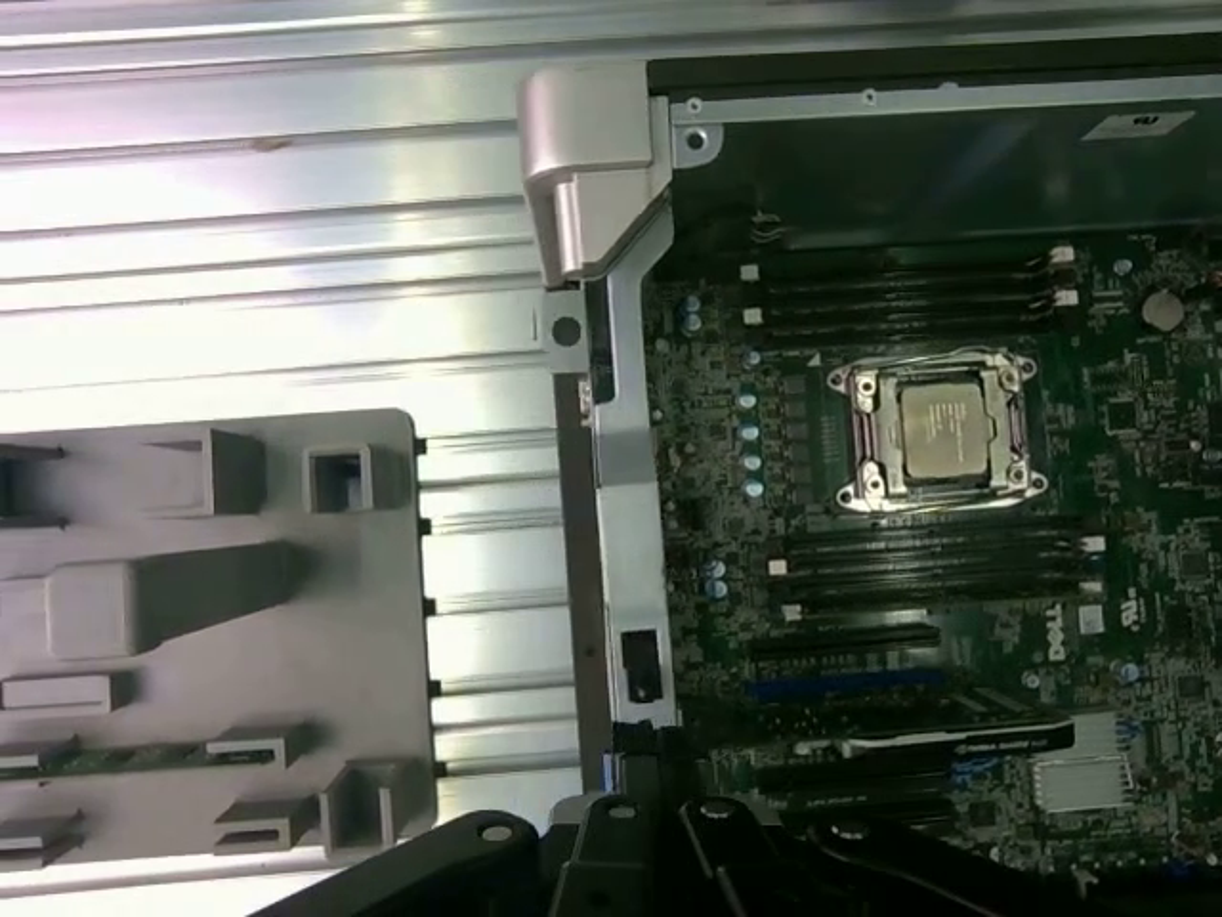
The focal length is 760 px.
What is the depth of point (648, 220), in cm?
22.3
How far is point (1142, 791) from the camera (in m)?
0.36
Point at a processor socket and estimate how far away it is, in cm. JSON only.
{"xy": [940, 421], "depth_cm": 35.4}
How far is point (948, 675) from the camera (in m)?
0.35
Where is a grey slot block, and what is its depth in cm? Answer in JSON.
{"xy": [256, 826], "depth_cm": 33.7}
